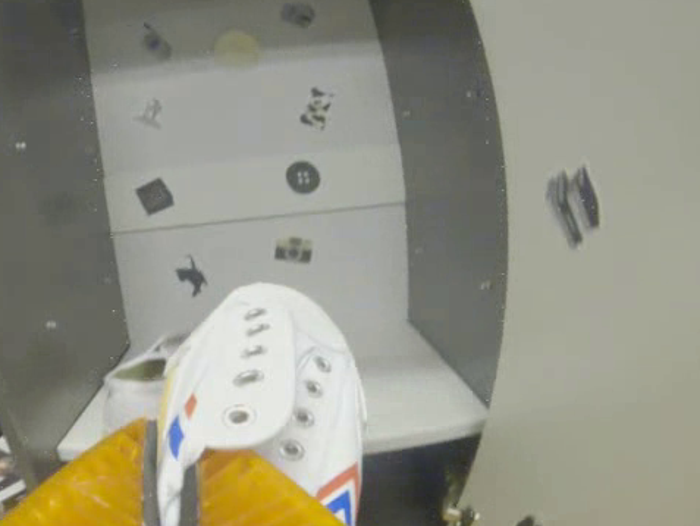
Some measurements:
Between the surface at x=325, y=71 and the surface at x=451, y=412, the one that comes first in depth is the surface at x=451, y=412.
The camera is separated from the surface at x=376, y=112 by 51.0 cm.
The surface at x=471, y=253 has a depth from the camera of 38.7 cm.
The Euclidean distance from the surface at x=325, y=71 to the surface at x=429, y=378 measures 37.4 cm.
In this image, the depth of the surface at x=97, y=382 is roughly 39.0 cm.
